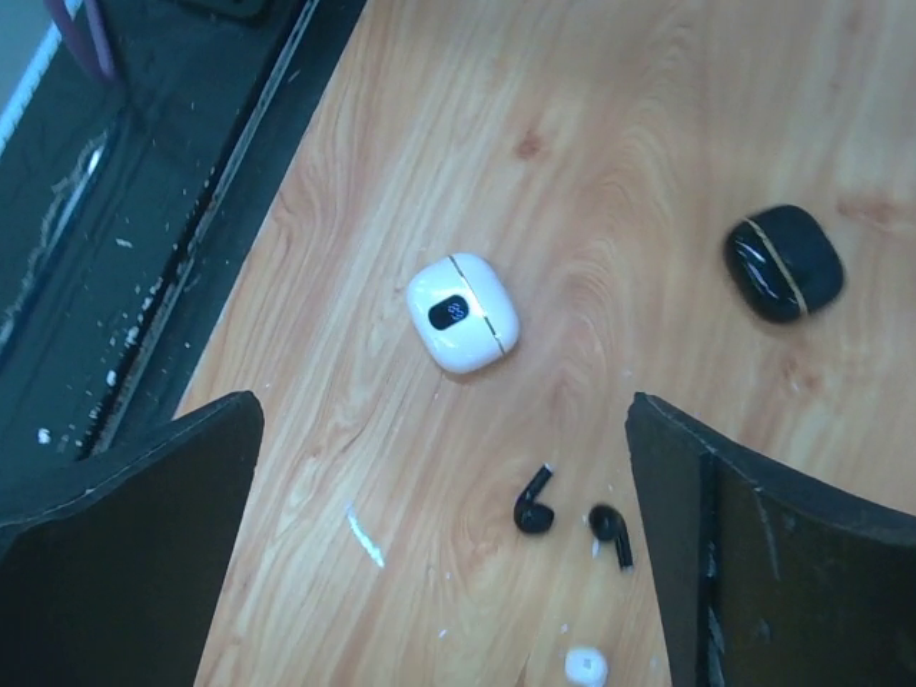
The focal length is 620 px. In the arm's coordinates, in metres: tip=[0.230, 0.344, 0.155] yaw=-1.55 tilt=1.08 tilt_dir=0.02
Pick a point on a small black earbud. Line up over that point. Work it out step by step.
Small black earbud: at (531, 514)
Spot straight below the gripper: (456, 438)
Error right in the picture ≈ 0.033 m
Error up in the picture ≈ -0.034 m
Picture right, in the arm's axes = (cos(yaw), sin(yaw)) = (cos(-1.55), sin(-1.55)) = (0.021, -1.000)
Picture up, in the arm's axes = (-sin(yaw), cos(yaw)) = (1.000, 0.021)
Move = error right × picture right + error up × picture up = 0.033 × (0.021, -1.000) + (-0.034) × (1.000, 0.021) = (-0.033, -0.034) m
New position = tip + move = (0.230, 0.344) + (-0.033, -0.034) = (0.197, 0.310) m
Length of the move = √((-0.033)² + (-0.034)²) = 0.047 m
Lined up already (within 0.02 m)? 0.047 ≥ 0.02, so no
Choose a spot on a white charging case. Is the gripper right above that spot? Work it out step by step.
White charging case: at (460, 307)
Spot straight below the gripper: (456, 438)
Error right in the picture ≈ 0.002 m
Error up in the picture ≈ 0.058 m
Picture right, in the arm's axes = (cos(yaw), sin(yaw)) = (cos(-1.55), sin(-1.55)) = (0.021, -1.000)
Picture up, in the arm's axes = (-sin(yaw), cos(yaw)) = (1.000, 0.021)
Move = error right × picture right + error up × picture up = 0.002 × (0.021, -1.000) + 0.058 × (1.000, 0.021) = (0.058, -0.001) m
New position = tip + move = (0.230, 0.344) + (0.058, -0.001) = (0.288, 0.343) m
Length of the move = √(0.058² + (-0.001)²) = 0.058 m
Lined up (within 0.02 m)? 0.058 ≥ 0.02, so no
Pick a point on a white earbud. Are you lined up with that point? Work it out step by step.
White earbud: at (586, 657)
Spot straight below the gripper: (456, 438)
Error right in the picture ≈ 0.056 m
Error up in the picture ≈ -0.095 m
Picture right, in the arm's axes = (cos(yaw), sin(yaw)) = (cos(-1.55), sin(-1.55)) = (0.021, -1.000)
Picture up, in the arm's axes = (-sin(yaw), cos(yaw)) = (1.000, 0.021)
Move = error right × picture right + error up × picture up = 0.056 × (0.021, -1.000) + (-0.095) × (1.000, 0.021) = (-0.094, -0.058) m
New position = tip + move = (0.230, 0.344) + (-0.094, -0.058) = (0.136, 0.286) m
Length of the move = √((-0.094)² + (-0.058)²) = 0.110 m
Lined up (within 0.02 m)? 0.110 ≥ 0.02, so no
